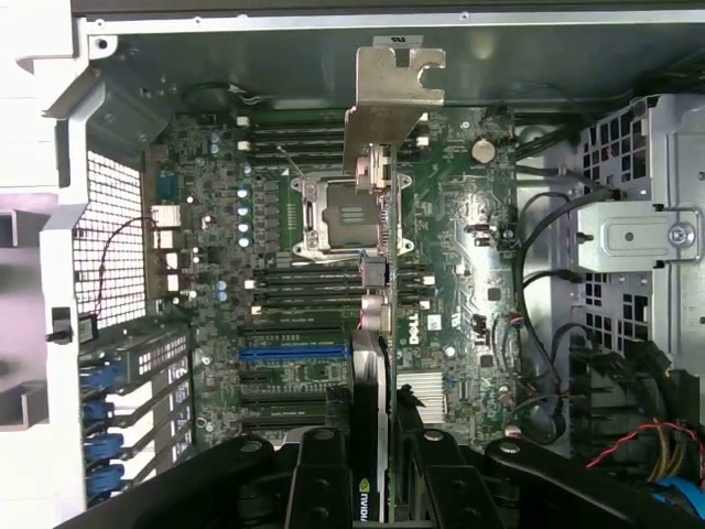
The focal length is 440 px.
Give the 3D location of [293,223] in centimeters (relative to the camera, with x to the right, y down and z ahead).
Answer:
(-4.9, -3.9, 37.0)

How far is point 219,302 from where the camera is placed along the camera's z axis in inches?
14.64

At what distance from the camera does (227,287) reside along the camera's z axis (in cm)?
37.0

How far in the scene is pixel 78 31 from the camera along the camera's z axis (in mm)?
220

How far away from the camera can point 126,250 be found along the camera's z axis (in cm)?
30.6

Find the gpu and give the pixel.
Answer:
[373,331]

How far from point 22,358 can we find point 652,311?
51.8cm

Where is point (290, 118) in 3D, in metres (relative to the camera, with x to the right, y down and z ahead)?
(-0.052, -0.127, 0.365)

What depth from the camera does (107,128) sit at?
260 mm

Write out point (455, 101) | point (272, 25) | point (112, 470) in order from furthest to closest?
point (455, 101) > point (112, 470) > point (272, 25)

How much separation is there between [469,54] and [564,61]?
0.067m

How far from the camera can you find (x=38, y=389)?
0.365 meters

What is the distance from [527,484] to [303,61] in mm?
257

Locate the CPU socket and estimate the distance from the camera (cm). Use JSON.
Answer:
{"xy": [326, 216], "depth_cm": 36.8}

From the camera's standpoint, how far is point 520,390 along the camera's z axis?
0.377m

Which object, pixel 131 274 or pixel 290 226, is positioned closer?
pixel 131 274

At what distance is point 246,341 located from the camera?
1.224 feet

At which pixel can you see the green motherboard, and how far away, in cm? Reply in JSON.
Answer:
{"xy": [463, 244], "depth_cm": 37.3}

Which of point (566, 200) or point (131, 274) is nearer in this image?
point (131, 274)

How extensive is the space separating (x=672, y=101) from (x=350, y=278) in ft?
0.868
